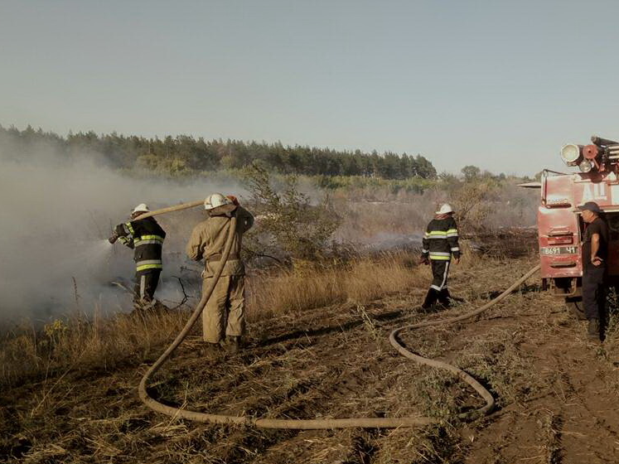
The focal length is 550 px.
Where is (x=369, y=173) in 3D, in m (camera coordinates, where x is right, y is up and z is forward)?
(5.28, 5.14, 48.39)

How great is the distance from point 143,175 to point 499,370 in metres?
19.3

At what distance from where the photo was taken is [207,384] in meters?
5.63

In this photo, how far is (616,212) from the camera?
26.1ft

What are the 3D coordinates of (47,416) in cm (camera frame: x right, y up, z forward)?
(-215, -152, 485)

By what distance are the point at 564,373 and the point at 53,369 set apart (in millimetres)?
5476

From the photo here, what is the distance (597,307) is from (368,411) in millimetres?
3815

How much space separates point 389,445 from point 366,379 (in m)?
1.72

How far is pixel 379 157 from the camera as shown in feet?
167

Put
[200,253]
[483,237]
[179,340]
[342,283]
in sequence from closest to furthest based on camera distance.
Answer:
1. [179,340]
2. [200,253]
3. [342,283]
4. [483,237]

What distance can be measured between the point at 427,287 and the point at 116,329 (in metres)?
7.00

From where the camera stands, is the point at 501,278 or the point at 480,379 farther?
the point at 501,278

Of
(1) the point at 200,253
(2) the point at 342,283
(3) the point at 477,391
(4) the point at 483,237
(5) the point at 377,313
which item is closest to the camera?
(3) the point at 477,391

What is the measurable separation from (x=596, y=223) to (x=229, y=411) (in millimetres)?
5112

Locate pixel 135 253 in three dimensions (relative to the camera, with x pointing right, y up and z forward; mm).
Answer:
(-2753, -332, 9139)

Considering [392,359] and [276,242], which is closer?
[392,359]

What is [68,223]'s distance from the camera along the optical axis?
1607 centimetres

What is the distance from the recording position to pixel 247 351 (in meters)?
6.94

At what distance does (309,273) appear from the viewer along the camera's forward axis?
12.3 meters

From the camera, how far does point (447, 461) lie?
3.66m

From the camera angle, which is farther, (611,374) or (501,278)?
(501,278)

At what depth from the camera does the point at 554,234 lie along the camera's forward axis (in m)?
7.55

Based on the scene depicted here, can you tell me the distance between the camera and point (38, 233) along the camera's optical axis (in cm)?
1488
